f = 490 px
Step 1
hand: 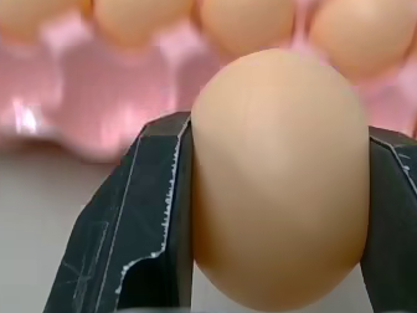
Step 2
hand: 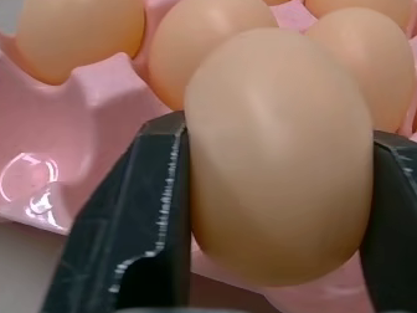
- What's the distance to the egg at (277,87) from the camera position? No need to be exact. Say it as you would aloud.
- Eight centimetres.
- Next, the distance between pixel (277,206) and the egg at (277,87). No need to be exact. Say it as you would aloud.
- Two centimetres.
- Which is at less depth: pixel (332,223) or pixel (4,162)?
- Pixel (332,223).
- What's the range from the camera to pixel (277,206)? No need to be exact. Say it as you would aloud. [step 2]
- Eight centimetres.
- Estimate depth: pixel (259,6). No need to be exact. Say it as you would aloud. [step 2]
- Fifteen centimetres.
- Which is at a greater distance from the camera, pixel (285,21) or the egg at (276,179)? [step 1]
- Pixel (285,21).
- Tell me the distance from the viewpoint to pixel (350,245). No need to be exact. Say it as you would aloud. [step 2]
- Eight centimetres.
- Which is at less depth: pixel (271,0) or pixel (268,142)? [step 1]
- Pixel (268,142).
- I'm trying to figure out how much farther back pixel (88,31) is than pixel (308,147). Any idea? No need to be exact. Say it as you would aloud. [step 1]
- Twelve centimetres.
